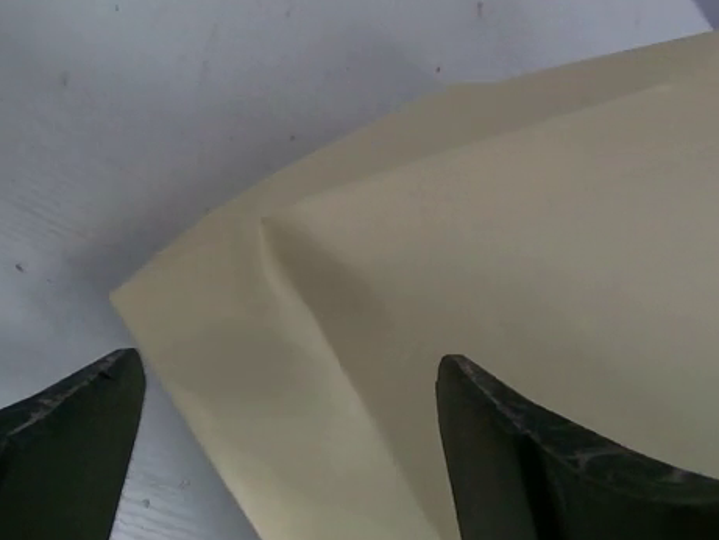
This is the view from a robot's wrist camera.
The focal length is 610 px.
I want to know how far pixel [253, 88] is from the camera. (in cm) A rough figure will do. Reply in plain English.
The camera is separated from pixel [253, 88] by 30 cm.

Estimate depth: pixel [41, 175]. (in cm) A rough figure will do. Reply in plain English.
Pixel [41, 175] sits 25 cm from the camera.

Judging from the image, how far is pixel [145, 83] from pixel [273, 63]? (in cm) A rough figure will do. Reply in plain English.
The straight-line distance between pixel [145, 83] and pixel [273, 63] is 7 cm.

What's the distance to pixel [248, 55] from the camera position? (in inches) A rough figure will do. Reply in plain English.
From the lens, pixel [248, 55] is about 12 in away.

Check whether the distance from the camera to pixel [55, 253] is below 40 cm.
Yes.

